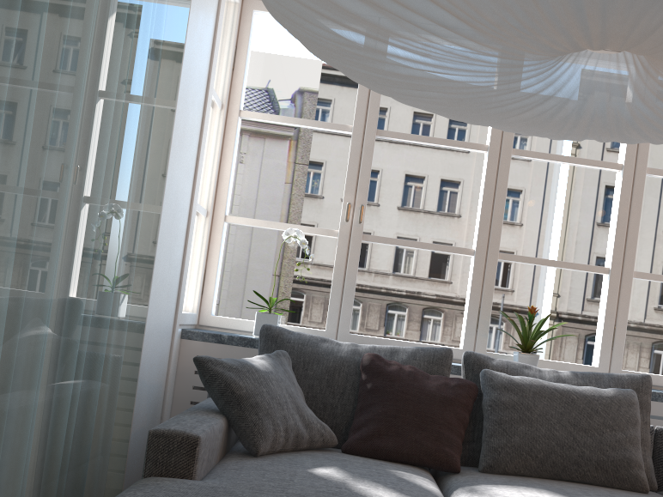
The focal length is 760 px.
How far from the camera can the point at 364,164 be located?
12.6ft

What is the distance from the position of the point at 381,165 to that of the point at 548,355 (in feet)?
65.3

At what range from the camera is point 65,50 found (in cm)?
185

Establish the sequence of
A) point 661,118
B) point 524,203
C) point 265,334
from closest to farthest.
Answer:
point 661,118
point 265,334
point 524,203

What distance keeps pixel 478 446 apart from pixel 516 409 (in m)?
0.22

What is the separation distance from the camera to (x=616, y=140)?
1832 millimetres

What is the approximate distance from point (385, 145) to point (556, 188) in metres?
13.8

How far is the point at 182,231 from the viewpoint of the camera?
324 centimetres

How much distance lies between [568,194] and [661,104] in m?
54.2

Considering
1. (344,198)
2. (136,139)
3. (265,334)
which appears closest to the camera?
(136,139)

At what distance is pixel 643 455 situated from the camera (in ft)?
9.75

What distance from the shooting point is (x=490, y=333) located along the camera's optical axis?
56.1 meters

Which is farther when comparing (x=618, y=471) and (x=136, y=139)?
(x=618, y=471)

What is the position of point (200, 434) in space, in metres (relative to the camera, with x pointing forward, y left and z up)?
(2.21, 0.38, -0.55)

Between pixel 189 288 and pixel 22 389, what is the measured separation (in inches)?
624

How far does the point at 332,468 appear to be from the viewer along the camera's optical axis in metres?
2.49

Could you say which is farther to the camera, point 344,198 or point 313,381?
point 344,198

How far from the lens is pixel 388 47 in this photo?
148cm

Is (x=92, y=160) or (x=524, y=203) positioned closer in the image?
(x=92, y=160)

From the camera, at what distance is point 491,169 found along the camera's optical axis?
3.82m

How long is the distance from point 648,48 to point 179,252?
2.30m

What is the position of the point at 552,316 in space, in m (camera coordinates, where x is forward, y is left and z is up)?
(52.45, -15.53, -4.74)

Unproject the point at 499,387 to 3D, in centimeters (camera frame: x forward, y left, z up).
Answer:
(297, -67, -55)
